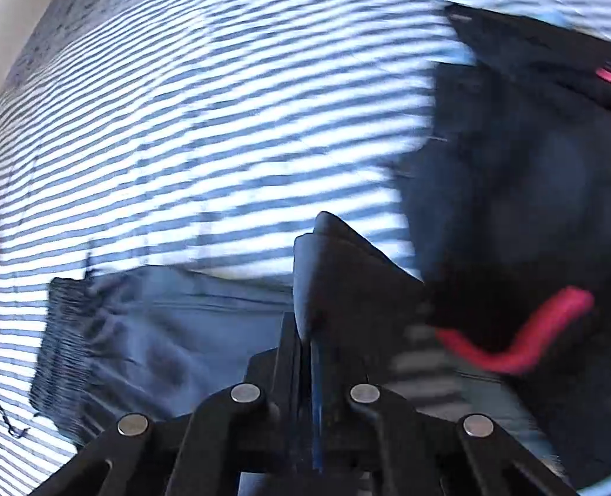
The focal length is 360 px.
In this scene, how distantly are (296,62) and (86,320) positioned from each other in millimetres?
330

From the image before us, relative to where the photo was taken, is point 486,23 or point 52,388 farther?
point 52,388

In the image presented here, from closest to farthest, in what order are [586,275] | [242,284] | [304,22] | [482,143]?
[586,275]
[482,143]
[242,284]
[304,22]

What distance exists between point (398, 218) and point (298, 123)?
0.125 metres

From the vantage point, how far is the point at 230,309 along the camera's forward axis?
0.269 metres

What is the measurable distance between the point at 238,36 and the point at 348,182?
0.240 m

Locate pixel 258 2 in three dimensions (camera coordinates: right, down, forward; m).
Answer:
(-0.059, -0.305, 0.376)

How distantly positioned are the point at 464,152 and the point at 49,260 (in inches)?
18.18

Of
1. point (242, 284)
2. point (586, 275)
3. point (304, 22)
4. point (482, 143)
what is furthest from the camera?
point (304, 22)

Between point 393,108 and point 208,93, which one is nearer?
point 393,108

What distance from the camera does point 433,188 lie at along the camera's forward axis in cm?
24.1

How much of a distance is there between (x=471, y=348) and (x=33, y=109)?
2.458 feet

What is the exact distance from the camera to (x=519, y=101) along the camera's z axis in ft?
0.680

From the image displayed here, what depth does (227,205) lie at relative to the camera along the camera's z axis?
310mm

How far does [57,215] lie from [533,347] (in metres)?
0.510

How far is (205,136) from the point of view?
0.339 meters

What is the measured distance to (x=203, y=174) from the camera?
32.7cm

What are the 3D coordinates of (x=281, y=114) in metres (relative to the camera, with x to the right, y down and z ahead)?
(-0.022, -0.122, 0.318)

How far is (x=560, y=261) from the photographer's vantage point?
0.184 metres

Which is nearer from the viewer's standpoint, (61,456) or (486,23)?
(486,23)

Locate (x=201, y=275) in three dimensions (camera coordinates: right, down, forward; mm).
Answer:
(-85, 23, 288)

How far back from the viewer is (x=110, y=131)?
39.4cm

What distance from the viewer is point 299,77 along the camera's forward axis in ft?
1.059
